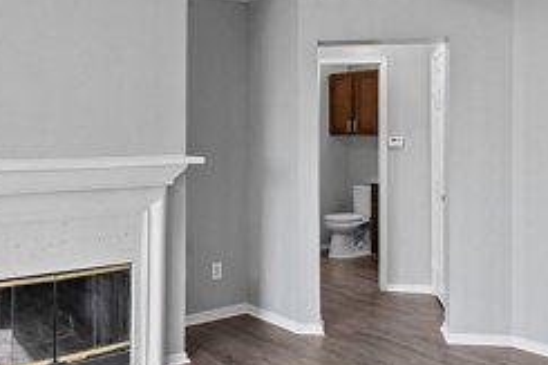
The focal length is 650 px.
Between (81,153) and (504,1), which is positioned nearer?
(81,153)

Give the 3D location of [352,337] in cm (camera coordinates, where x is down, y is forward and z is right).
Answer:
(104, 461, 52)

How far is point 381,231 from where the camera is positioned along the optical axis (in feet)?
19.2

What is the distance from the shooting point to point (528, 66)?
423 centimetres

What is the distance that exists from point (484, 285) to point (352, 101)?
3.01 meters

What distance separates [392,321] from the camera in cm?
498

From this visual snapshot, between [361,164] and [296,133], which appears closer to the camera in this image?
[296,133]

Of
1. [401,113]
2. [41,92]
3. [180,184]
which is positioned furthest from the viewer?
[401,113]

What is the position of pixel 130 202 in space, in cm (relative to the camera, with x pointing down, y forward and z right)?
(11, 371, -83)

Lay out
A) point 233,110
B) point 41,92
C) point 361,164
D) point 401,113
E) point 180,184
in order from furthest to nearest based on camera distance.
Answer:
point 361,164, point 401,113, point 233,110, point 180,184, point 41,92

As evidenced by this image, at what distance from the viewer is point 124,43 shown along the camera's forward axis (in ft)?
11.9

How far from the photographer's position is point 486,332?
177 inches

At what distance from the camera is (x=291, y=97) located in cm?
456

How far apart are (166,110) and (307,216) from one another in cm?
133

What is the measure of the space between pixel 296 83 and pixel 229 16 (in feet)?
2.61

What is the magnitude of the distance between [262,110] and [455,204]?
1489mm

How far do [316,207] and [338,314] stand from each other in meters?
0.98

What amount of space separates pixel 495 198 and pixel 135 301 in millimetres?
2392

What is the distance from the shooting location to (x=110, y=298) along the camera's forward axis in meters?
3.77

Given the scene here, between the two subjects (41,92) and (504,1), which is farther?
(504,1)

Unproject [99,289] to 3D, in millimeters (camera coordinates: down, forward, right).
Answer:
(605, 3726, -1007)

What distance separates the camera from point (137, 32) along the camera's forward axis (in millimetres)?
3687

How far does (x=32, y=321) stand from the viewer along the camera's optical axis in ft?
11.3
